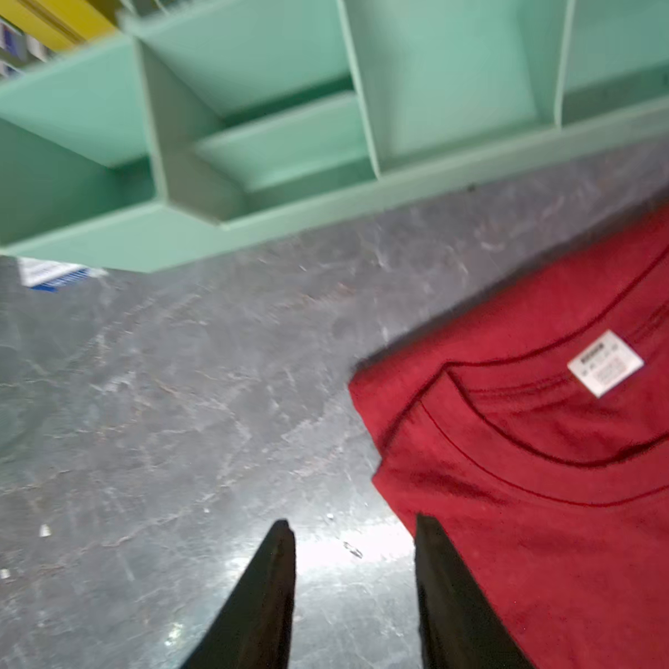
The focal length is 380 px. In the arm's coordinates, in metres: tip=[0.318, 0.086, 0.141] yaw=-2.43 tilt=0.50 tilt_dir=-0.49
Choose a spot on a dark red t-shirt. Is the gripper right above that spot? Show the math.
Dark red t-shirt: at (660, 463)
Spot straight below the gripper: (391, 429)
Offset right in the picture ≈ 0.130 m
Offset up in the picture ≈ -0.009 m
Picture right, in the arm's axes = (cos(yaw), sin(yaw)) = (cos(-2.43), sin(-2.43)) = (-0.757, -0.653)
Picture up, in the arm's axes = (-sin(yaw), cos(yaw)) = (0.653, -0.757)
Move = offset right × picture right + offset up × picture up = 0.130 × (-0.757, -0.653) + (-0.009) × (0.653, -0.757) = (-0.104, -0.078) m
New position = tip + move = (0.318, 0.086) + (-0.104, -0.078) = (0.214, 0.008) m
Distance to move = √((-0.104)² + (-0.078)²) = 0.130 m
Lined up (within 0.02 m)? 0.130 ≥ 0.02, so no
